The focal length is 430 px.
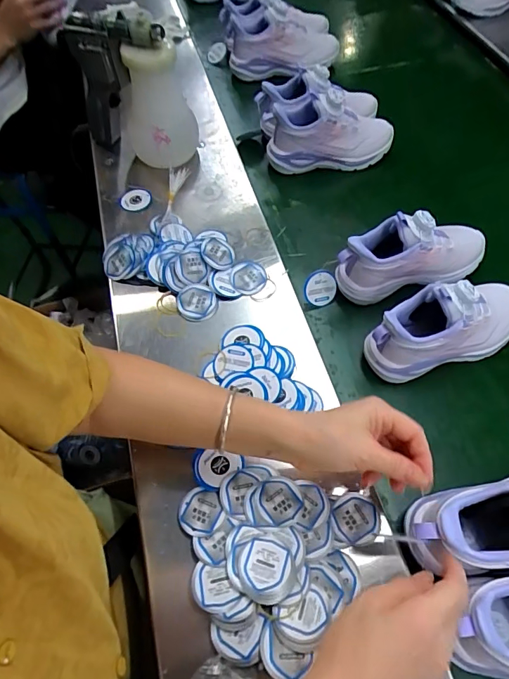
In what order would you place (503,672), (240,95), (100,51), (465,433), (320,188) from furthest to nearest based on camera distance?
(240,95), (320,188), (100,51), (465,433), (503,672)

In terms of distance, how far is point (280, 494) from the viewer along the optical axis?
1.402 ft

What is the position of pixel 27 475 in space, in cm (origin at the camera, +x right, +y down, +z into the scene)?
(-15.4, 9.2, 29.4)

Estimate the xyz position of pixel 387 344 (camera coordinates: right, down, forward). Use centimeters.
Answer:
(14.9, 0.6, 48.5)

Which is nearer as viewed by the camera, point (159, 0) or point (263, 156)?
point (263, 156)

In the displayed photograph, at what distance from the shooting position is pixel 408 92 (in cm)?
74.6

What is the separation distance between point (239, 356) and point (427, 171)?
47.0 centimetres

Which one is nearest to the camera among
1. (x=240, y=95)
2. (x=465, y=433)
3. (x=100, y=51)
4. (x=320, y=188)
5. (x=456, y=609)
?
(x=456, y=609)

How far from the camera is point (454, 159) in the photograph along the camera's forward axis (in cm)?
71.2

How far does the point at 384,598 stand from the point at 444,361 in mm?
292

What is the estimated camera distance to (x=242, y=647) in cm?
36.2

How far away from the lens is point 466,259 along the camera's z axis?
0.565 metres

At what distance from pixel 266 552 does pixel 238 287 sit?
0.311 metres

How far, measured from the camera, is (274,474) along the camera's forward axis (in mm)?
443

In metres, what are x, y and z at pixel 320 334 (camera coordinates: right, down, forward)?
(0.086, -0.006, 0.559)

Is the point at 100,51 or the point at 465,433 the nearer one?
the point at 465,433

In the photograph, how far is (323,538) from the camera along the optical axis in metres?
0.410

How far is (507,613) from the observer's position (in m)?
0.379

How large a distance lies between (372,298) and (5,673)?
1.654 feet

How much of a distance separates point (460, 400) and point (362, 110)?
48.1cm

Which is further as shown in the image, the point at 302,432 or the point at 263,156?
the point at 263,156

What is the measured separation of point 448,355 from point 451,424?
0.259 ft

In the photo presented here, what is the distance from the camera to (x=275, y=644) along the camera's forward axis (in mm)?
359
